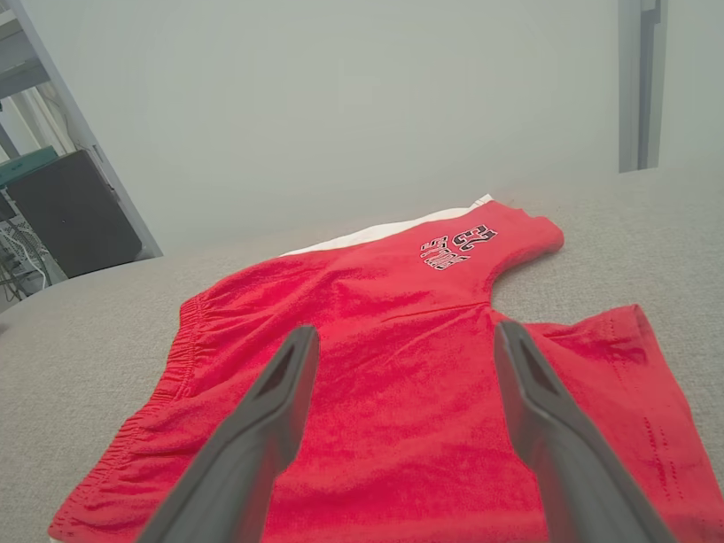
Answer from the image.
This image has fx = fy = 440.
Of pixel (599, 113) and pixel (117, 473), which is a longer way from the camera?
pixel (599, 113)
Depth comparison between pixel (159, 106) and pixel (634, 90): which is farther?
pixel (159, 106)
Relative to the camera, is pixel (541, 269) nearer than pixel (595, 100)? (Y/N)
Y
Let me check the distance from pixel (595, 100) to pixel (159, 106).
74.5 centimetres
how far away is pixel (82, 530) from the camera in this shot
20.0 centimetres
